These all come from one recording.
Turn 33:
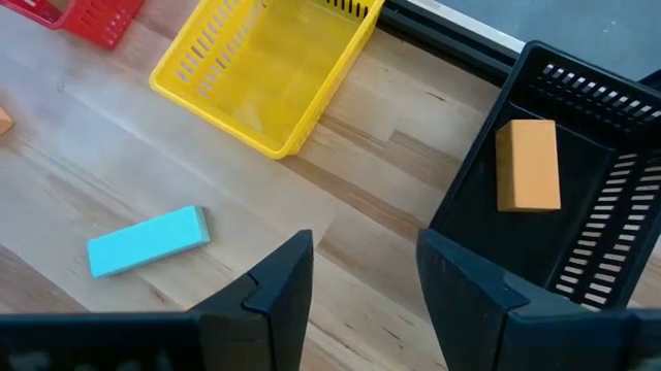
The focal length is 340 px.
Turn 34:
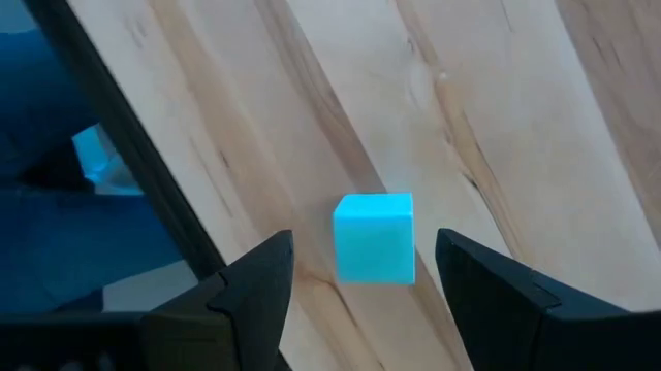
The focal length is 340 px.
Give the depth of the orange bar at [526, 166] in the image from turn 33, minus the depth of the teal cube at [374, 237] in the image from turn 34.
0.093m.
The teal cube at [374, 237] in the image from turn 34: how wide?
0.031m.
